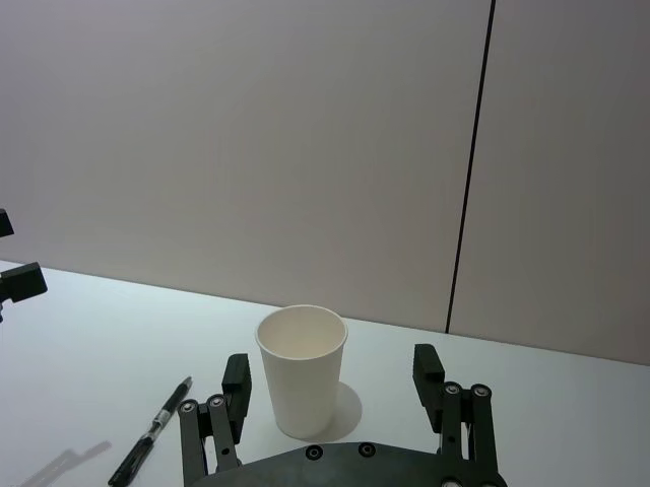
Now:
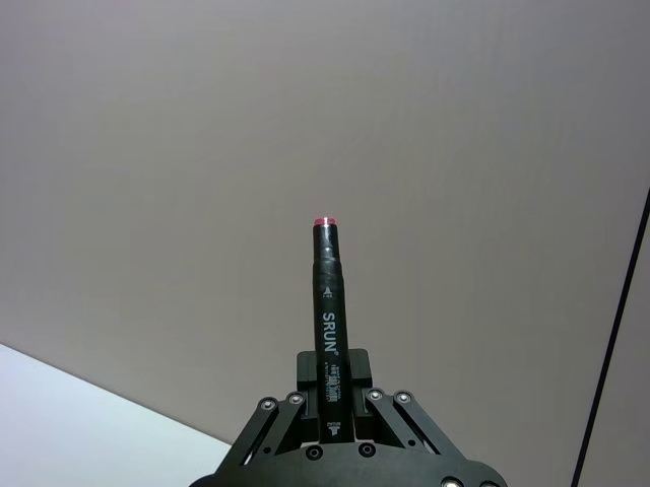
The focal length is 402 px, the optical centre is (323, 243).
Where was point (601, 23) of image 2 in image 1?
out of view
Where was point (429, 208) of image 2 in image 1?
[337, 120]
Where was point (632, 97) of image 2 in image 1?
[456, 23]
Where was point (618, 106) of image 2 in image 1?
[448, 30]
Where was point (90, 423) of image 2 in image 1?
[144, 308]
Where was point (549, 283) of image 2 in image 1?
[421, 160]
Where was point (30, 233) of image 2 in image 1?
[44, 187]
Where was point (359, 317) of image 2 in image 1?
[306, 203]
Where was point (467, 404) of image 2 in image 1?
[383, 245]
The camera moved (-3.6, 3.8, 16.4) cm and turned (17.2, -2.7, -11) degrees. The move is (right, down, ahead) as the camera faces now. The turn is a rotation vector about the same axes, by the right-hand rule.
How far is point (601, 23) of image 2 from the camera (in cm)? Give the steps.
Match in image 1: out of view, so can't triangulate
Depth ≈ 29.0 cm
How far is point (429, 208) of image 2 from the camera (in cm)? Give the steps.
Match in image 1: (337, 120)
Lens distortion: small
With the camera's turn undone = (337, 120) rotated by (-17.2, 2.7, 11) degrees = (366, 250)
Shift in x = 366 − 429 = -63 px
Pixels from centre = 366 − 323 = 43 px
Depth = (focal length × move right − pixels from centre × move ahead) / shift = (402 × (-3.6) − 43 × 16.4) / (-63) = (-1447.2 − 705.2) / (-63) = -2152.4 / (-63) = 34.2 cm
